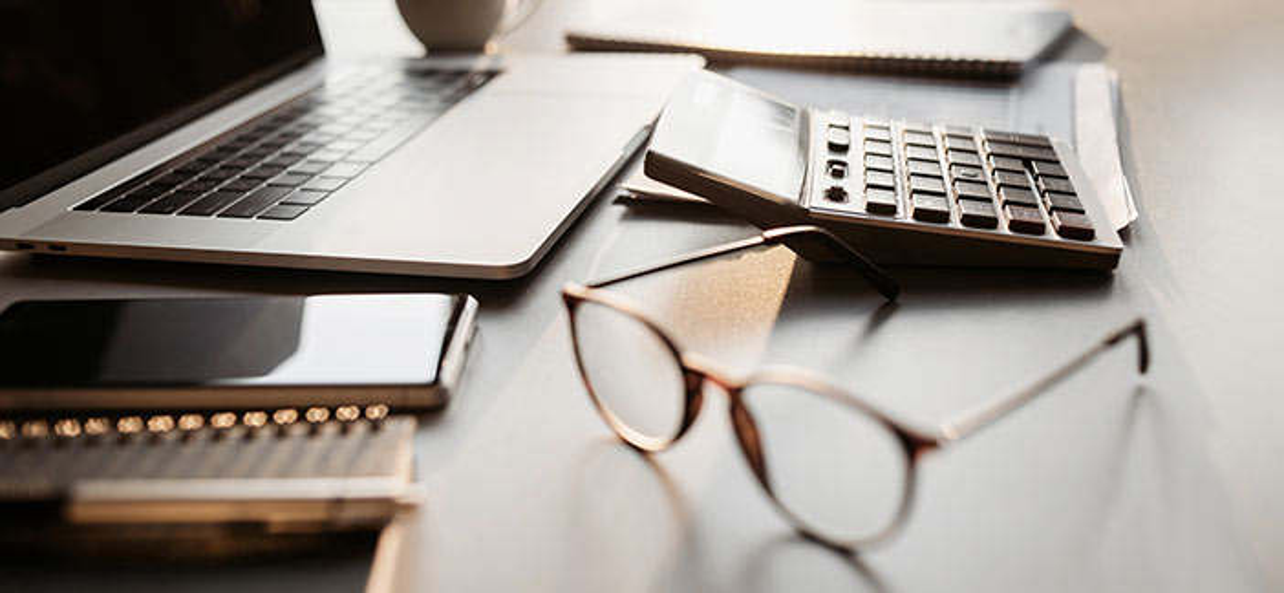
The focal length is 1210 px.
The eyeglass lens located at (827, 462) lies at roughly thirty-four centimetres from the camera.
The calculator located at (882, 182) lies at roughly forty-four centimetres from the camera.
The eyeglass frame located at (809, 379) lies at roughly thirty-one centimetres from the camera.
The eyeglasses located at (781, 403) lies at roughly thirty-two centimetres from the camera.
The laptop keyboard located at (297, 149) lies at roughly fifty-four centimetres from the camera.
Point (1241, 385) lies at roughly thirty-seven centimetres from the camera.
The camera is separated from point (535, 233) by forty-five centimetres.
